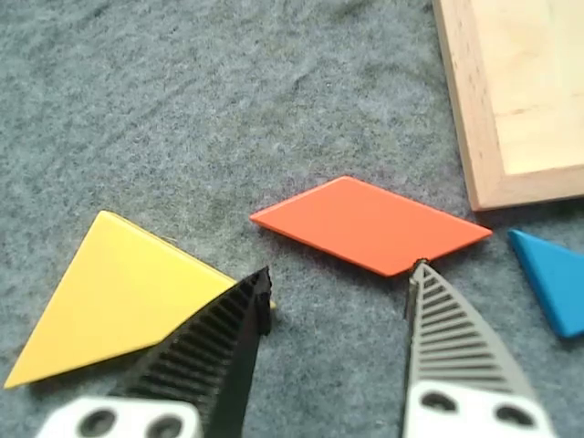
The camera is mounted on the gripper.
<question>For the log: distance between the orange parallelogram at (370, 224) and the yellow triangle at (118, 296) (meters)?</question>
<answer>0.084</answer>
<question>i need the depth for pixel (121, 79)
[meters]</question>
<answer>0.153</answer>
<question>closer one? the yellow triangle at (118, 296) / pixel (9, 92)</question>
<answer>yellow triangle at (118, 296)</answer>
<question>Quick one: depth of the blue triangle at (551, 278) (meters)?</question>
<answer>0.119</answer>
